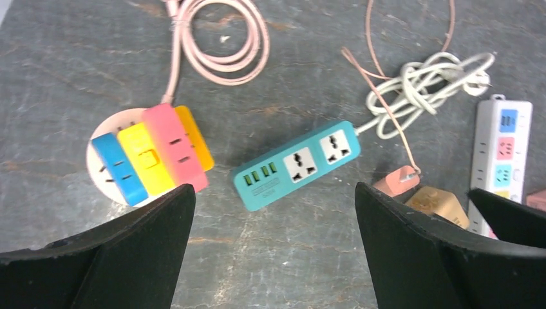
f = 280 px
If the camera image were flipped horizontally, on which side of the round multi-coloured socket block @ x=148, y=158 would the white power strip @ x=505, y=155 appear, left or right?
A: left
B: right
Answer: A
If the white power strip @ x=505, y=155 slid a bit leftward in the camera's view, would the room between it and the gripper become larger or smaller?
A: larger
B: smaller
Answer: B
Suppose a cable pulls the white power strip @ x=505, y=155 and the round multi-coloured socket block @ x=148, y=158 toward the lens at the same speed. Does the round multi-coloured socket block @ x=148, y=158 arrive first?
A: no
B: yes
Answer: B
